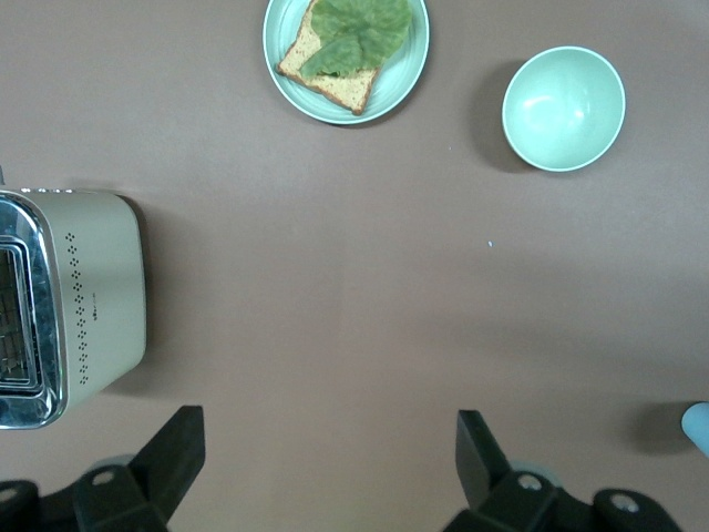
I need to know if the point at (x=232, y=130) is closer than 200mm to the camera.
No.
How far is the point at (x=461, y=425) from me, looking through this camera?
143mm.
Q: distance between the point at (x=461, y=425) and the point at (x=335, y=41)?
480mm.
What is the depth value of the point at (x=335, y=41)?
497mm.
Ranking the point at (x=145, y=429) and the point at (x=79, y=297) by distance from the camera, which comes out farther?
The point at (x=145, y=429).
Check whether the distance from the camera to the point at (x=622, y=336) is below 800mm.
Yes.
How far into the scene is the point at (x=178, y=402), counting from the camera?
626mm.
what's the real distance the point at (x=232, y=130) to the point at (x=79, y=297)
269mm.
